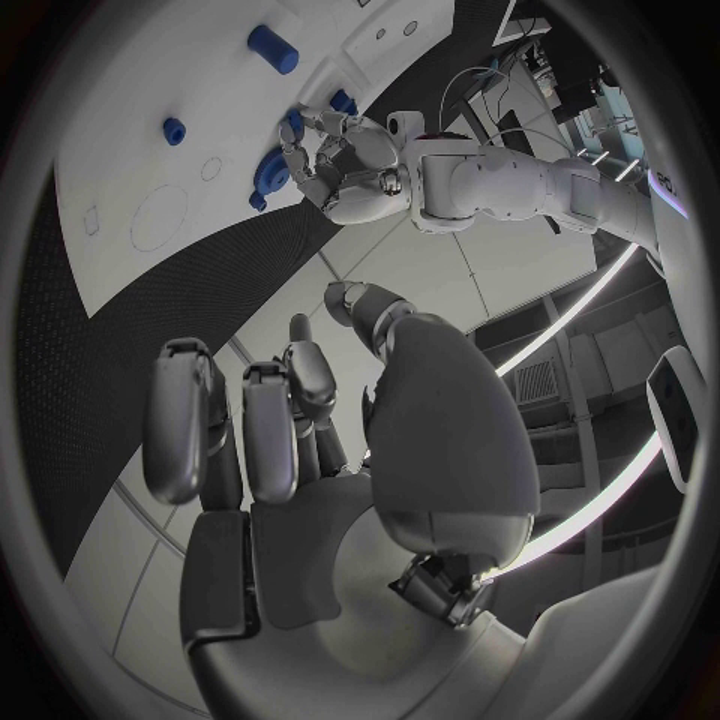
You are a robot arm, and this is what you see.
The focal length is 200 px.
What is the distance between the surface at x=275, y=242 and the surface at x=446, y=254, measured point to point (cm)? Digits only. 125.0
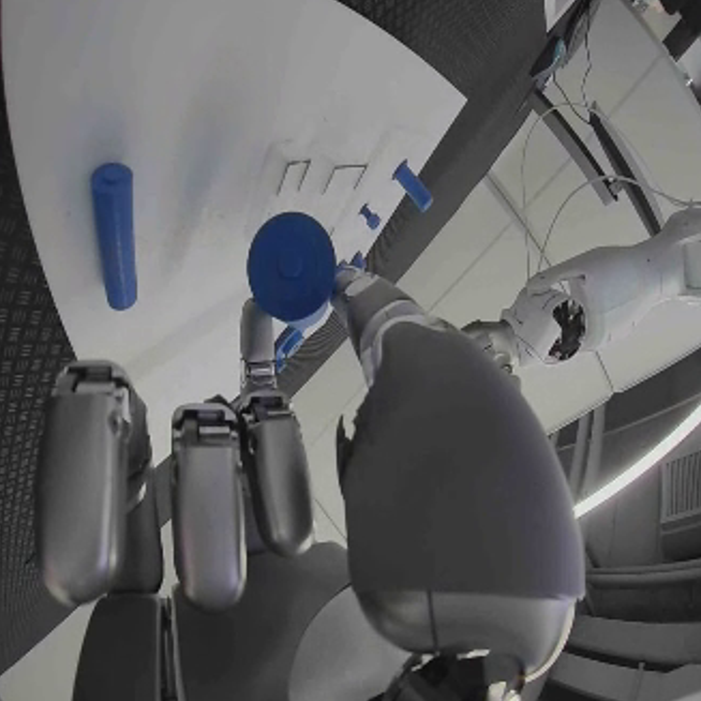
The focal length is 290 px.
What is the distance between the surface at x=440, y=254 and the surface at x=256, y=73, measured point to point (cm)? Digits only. 150.7
